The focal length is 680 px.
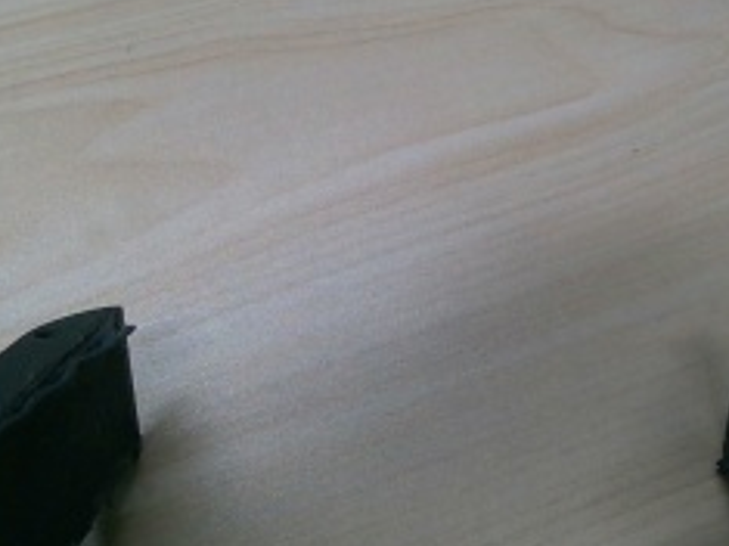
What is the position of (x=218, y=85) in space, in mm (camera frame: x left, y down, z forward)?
(29, -38, 138)

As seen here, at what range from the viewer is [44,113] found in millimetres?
135

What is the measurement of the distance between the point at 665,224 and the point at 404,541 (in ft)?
0.236

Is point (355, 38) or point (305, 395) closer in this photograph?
point (305, 395)

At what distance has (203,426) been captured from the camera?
10.3 centimetres

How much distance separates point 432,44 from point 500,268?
5.4cm

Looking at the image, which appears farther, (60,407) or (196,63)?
(196,63)

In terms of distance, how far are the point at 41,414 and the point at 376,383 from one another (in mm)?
51

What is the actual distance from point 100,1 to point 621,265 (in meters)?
0.122

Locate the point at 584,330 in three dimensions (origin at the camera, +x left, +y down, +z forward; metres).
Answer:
(-0.036, 0.010, 0.110)

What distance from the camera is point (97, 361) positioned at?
0.081m

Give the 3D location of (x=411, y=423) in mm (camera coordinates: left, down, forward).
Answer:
(-7, 23, 103)

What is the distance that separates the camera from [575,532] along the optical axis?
0.094 m

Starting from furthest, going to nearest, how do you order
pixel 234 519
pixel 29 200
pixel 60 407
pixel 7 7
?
1. pixel 7 7
2. pixel 29 200
3. pixel 234 519
4. pixel 60 407

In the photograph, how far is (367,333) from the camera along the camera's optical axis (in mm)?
110

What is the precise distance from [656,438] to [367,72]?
0.288 ft

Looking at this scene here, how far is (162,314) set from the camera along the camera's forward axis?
113mm

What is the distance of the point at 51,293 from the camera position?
115 mm

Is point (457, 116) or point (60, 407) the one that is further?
point (457, 116)

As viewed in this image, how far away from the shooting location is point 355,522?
0.096 metres

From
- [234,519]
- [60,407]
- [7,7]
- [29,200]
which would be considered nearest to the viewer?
[60,407]

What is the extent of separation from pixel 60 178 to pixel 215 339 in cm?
4.6

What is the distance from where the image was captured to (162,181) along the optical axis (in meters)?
0.126
